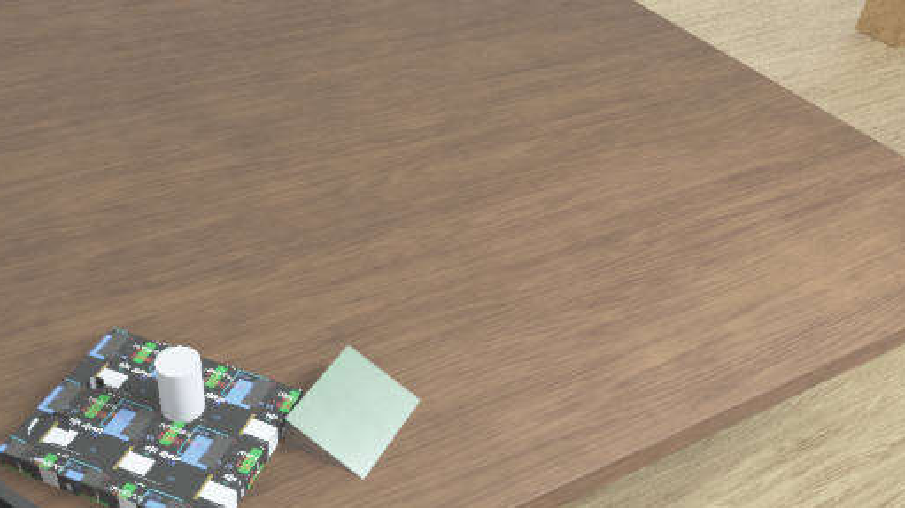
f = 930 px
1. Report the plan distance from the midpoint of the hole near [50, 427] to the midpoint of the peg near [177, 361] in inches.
3.4
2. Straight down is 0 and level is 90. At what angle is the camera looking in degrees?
53
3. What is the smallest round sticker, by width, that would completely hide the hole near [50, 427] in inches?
1.1
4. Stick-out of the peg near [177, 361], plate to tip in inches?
1.7
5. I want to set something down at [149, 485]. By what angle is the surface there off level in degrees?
0
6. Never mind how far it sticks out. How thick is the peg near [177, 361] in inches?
1.2
